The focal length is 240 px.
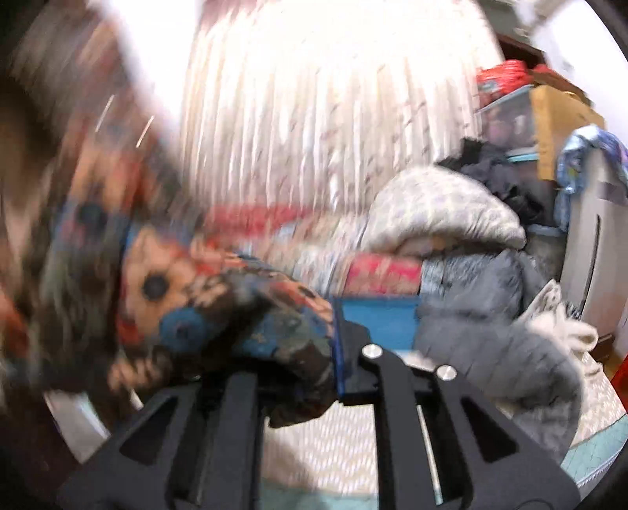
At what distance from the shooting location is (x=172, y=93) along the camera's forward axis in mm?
1385

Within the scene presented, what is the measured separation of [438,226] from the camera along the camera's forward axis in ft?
2.36

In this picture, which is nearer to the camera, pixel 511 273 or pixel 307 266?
pixel 511 273

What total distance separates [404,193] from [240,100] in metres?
1.25

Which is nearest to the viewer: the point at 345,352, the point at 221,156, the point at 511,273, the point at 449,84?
the point at 345,352

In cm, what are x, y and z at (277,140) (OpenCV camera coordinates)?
(-25.1, -68.4, 137.6)

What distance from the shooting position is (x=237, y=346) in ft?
0.24

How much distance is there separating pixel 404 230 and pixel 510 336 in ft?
1.76

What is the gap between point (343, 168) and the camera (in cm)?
135.2

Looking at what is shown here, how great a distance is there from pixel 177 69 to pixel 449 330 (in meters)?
2.39

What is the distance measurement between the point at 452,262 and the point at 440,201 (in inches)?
8.46

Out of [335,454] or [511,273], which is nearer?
[335,454]

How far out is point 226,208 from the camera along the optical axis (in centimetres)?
136.1

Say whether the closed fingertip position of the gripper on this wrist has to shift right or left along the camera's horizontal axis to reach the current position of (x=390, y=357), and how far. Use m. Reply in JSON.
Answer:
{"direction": "right", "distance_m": 0.024}

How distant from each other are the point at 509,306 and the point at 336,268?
531 mm

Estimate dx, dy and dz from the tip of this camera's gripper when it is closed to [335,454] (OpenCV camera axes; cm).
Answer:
(2.4, 25.6, 12.7)

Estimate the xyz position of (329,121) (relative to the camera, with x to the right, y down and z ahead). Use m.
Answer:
(0.066, -0.769, 1.291)

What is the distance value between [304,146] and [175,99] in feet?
4.04

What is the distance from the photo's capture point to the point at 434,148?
119.7 centimetres

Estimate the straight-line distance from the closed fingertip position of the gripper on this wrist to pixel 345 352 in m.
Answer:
0.05

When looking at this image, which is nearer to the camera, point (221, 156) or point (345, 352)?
point (345, 352)

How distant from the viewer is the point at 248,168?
145.7 cm

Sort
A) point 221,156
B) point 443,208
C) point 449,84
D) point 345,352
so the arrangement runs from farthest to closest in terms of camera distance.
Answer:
point 221,156, point 449,84, point 443,208, point 345,352

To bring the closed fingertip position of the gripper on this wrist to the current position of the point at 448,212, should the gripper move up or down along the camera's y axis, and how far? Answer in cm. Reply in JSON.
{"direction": "up", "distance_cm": 16.6}

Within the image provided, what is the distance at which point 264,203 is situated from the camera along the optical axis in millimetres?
1482

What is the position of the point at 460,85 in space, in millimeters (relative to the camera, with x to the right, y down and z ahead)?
(858, -997, 1014)

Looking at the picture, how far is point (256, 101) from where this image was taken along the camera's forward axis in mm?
1342
